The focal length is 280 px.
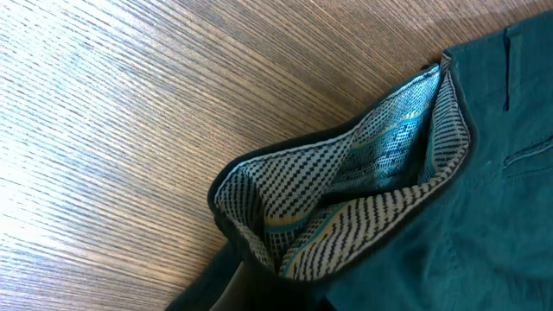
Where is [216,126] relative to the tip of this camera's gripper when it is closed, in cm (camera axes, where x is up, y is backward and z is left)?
(4.8, -4.4, 2.9)

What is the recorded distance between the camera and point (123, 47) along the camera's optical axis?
116mm

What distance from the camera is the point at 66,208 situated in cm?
13.1

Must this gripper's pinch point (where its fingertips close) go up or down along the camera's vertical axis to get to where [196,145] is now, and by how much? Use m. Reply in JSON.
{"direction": "up", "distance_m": 0.039}

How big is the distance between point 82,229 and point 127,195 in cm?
2.8

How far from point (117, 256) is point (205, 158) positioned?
0.070m

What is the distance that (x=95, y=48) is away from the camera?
0.114 m

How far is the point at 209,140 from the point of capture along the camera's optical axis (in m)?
0.141

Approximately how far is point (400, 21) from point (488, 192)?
145mm

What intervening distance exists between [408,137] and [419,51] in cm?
5.1

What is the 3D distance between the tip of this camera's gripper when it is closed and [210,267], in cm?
8.6

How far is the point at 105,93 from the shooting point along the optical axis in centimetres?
12.0

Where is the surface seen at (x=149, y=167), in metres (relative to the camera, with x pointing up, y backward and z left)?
(-0.005, -0.137, 0.062)

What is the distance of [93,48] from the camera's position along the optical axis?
0.373 feet

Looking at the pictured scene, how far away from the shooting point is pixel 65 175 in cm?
12.6

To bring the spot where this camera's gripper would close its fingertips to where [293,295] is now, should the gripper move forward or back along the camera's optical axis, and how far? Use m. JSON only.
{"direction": "back", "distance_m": 0.035}

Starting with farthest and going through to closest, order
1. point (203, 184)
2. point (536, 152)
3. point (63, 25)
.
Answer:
1. point (536, 152)
2. point (203, 184)
3. point (63, 25)

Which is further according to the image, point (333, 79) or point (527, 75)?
point (527, 75)

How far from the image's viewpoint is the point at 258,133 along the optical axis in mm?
148

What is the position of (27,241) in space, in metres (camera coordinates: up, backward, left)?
(-0.040, -0.131, 0.118)

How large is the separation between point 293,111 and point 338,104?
2.7 centimetres

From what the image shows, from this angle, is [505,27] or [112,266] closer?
[112,266]

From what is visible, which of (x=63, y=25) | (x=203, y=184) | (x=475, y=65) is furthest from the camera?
(x=475, y=65)

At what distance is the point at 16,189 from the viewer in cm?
12.2

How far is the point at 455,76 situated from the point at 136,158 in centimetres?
17.6

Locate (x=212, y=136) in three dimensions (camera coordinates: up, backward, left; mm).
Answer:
(10, -141, 32)

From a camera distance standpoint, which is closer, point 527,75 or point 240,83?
point 240,83
